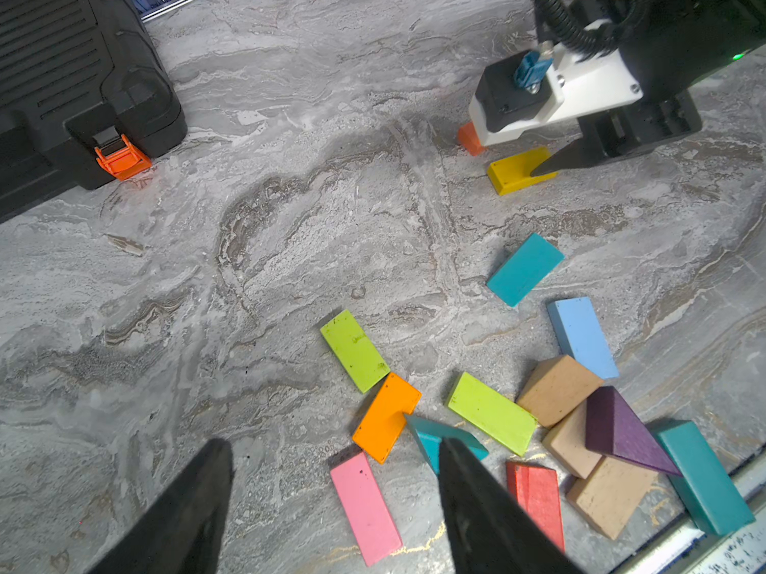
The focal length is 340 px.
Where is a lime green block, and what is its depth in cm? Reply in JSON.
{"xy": [350, 344], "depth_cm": 28.6}
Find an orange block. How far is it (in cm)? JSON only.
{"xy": [378, 431], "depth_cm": 26.3}
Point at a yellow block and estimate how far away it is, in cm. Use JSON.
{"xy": [510, 170], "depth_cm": 33.0}
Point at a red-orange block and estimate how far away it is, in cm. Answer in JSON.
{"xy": [531, 482], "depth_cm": 24.4}
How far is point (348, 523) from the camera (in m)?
0.255
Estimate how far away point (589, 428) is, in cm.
24.6
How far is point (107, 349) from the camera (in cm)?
31.4
